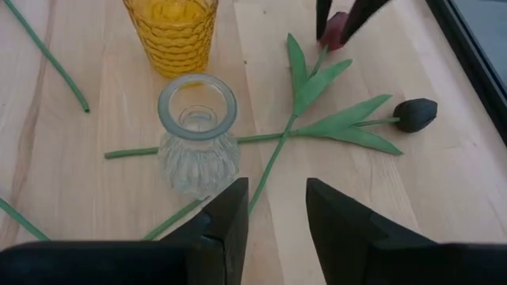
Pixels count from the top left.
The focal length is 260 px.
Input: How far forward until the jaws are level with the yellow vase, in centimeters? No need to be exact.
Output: About 12 cm
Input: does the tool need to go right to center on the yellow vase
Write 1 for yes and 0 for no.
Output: 0
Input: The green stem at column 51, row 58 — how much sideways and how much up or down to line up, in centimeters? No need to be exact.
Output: 20 cm left, then 5 cm up
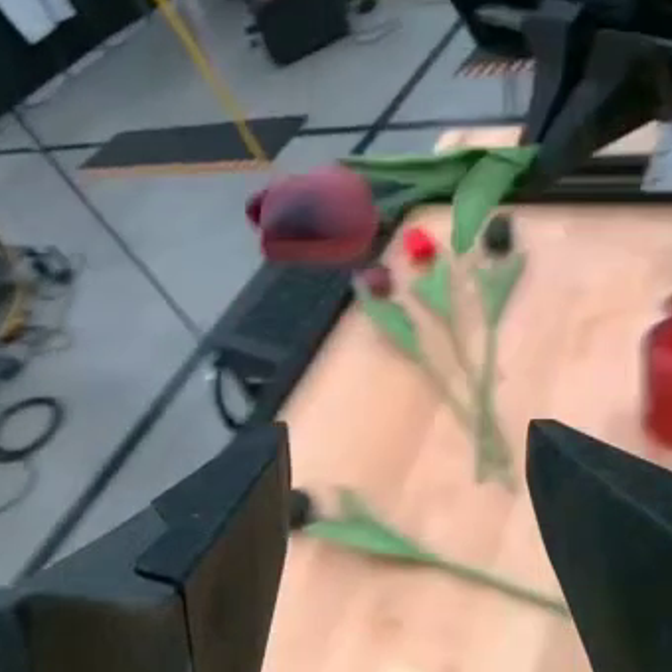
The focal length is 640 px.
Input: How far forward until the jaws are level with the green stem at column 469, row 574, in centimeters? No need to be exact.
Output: About 29 cm
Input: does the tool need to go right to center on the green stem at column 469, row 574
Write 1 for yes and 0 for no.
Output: 1
